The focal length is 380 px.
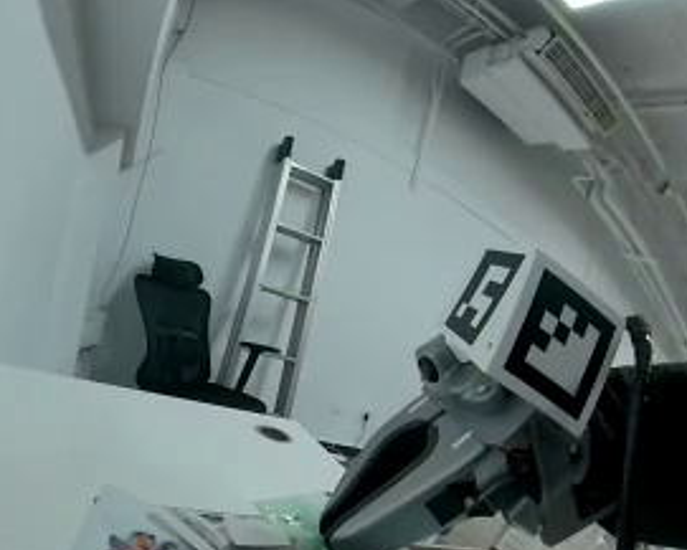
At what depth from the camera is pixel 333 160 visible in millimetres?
2694

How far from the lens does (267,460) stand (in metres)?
0.489

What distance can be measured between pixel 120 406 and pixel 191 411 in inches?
4.94

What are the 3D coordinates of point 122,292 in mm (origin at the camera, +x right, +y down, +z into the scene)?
(-1199, 36, 1952)

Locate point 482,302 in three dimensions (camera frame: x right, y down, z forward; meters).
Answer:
(0.076, 0.012, 0.228)

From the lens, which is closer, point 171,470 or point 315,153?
point 171,470

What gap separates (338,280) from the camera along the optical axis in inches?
106.31

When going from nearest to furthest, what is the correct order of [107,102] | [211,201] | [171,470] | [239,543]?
[239,543] < [171,470] < [107,102] < [211,201]

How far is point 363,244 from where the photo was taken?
110.45 inches

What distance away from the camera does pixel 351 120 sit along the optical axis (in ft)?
9.123

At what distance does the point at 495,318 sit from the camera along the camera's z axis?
0.206m

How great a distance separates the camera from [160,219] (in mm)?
2094

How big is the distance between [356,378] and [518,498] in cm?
267.0

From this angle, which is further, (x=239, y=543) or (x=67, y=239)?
(x=67, y=239)

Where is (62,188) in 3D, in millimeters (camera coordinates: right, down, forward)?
(-780, -319, 978)

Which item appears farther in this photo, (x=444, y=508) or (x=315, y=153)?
(x=315, y=153)

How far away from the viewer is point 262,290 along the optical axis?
2.345 m

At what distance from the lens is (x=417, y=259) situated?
3053mm

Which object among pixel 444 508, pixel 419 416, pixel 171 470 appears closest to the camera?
pixel 444 508

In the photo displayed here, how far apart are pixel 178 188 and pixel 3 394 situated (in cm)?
198.2

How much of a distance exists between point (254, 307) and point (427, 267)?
1381mm

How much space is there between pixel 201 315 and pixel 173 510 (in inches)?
81.46

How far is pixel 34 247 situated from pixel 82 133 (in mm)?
539
